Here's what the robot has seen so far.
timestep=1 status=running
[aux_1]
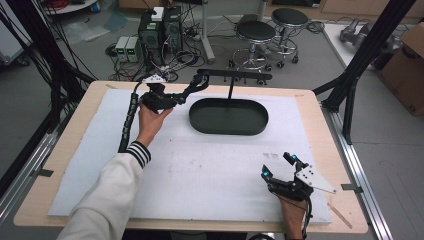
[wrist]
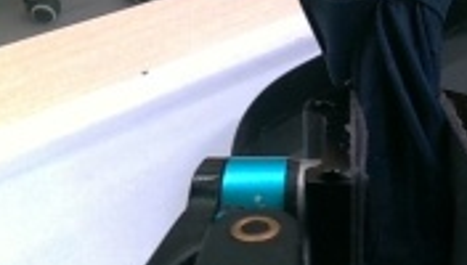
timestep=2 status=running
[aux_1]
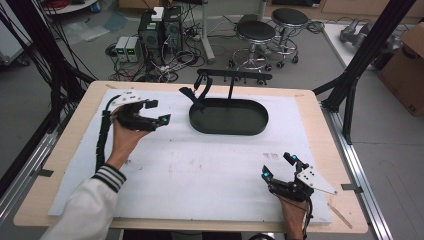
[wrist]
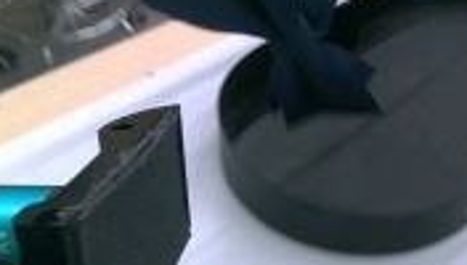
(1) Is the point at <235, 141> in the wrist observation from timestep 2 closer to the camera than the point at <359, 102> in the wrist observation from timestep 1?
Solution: nope
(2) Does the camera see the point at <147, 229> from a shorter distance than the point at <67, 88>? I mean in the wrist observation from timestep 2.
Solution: yep
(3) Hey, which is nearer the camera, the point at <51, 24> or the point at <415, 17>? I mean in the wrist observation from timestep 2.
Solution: point at <415, 17>
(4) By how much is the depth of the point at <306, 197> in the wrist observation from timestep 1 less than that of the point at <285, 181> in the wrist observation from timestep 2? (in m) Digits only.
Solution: 0.222
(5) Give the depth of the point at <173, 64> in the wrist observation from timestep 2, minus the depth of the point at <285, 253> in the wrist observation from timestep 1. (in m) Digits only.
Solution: 0.322
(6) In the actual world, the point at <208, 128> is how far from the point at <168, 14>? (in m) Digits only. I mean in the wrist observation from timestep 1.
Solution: 0.113
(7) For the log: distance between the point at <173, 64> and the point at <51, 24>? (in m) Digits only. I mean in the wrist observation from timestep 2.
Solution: 1.208
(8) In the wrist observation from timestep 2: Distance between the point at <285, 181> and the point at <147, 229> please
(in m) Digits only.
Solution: 0.214
